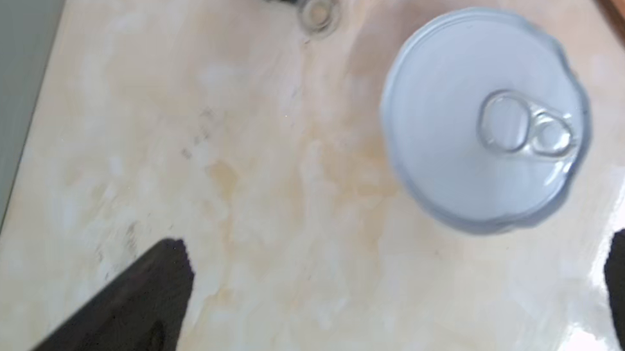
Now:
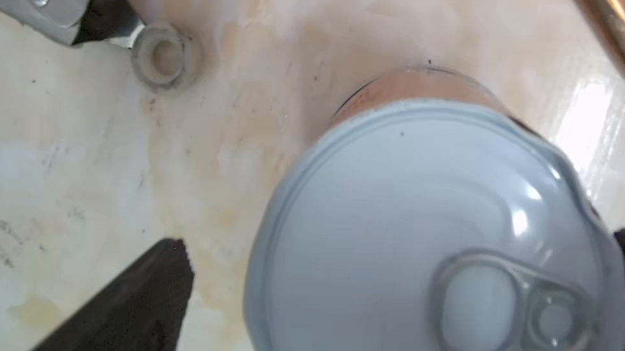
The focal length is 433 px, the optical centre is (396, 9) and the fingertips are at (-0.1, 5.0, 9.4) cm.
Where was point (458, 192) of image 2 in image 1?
[498, 61]
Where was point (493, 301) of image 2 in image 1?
[516, 121]
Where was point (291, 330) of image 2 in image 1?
[403, 135]
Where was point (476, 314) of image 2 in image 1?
[506, 127]
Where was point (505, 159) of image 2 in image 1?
[527, 45]
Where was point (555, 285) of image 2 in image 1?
[551, 115]
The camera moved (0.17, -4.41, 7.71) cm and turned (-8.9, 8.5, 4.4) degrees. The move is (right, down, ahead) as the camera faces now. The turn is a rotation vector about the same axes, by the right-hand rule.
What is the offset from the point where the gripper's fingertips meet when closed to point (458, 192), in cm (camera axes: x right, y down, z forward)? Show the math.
Match in image 1: (498, 61)
Lens distortion: small
Corrected for the turn = (498, 61) rotated by (8.9, -8.5, -4.4) degrees = (433, -12)
Disparity in y = -12 − 192 = -204 px
Pixels from centre = -12 − 9 = -21 px
Depth = (focal length × move down − pixels from centre × move ahead) / disparity = (433 × (-4.41) − (-21) × 7.71) / (-204) = (-1909.53 − (-161.91)) / (-204) = -1747.62 / (-204) = 8.6 cm
Right of the camera ≈ 1.2 cm
Down from the camera ≈ 3.4 cm
From the fingertips = (right, down, depth) − fingertips = (1.2, 3.4, 8.6) − (-0.1, 5.0, 9.4) = (1.3, -1.6, -0.8) cm
Would closing now pinch that exact spot? no
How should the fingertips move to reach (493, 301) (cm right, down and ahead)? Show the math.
Match in image 1: (516, 121)
Lens distortion: small
Corrected for the turn = (516, 121) rotated by (8.9, -8.5, -4.4) degrees = (452, 43)
Disparity in y = 43 − 301 = -258 px
Pixels from centre = 43 − 9 = 34 px
Depth = (focal length × move down − pixels from centre × move ahead) / disparity = (433 × (-4.41) − 34 × 7.71) / (-258) = (-1909.53 − 262.14) / (-258) = -2171.67 / (-258) = 8.4 cm
Right of the camera ≈ 1.9 cm
Down from the camera ≈ 5.3 cm
From the fingertips = (right, down, depth) − fingertips = (1.9, 5.3, 8.4) − (-0.1, 5.0, 9.4) = (2.0, 0.3, -1.0) cm
Would closing now pinch that exact spot? yes
